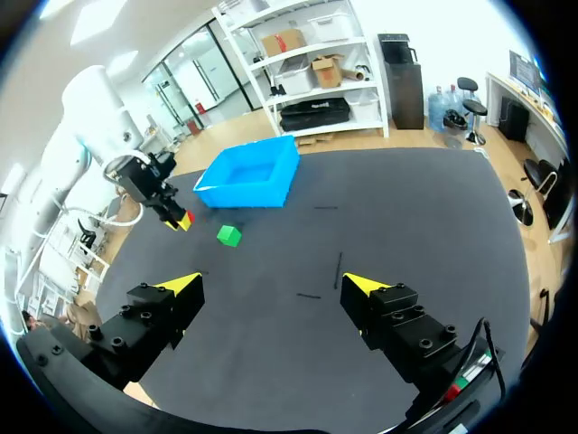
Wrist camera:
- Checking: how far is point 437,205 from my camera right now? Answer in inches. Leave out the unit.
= 9.8
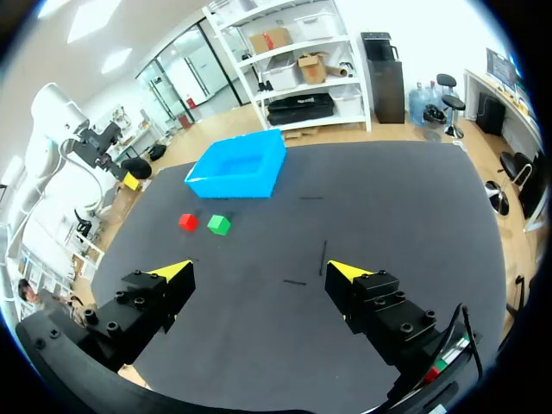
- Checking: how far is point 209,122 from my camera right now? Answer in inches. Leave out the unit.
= 137.5
